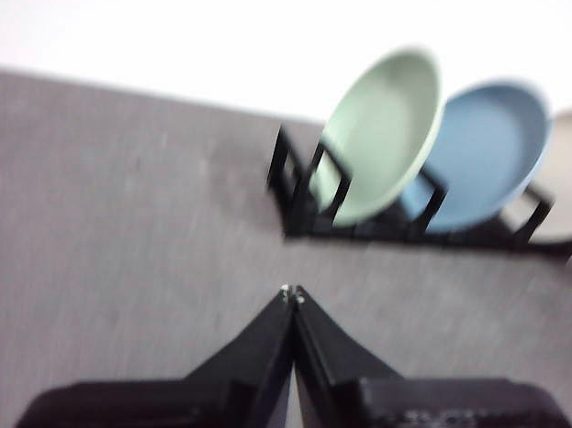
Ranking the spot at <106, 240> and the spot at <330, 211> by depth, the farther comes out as the spot at <330, 211>.
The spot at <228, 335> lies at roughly 30.9 cm from the camera.
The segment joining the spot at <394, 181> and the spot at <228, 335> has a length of 21.9 cm.
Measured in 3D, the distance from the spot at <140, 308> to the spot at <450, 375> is 24.3 cm.
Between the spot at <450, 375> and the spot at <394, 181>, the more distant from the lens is the spot at <394, 181>.
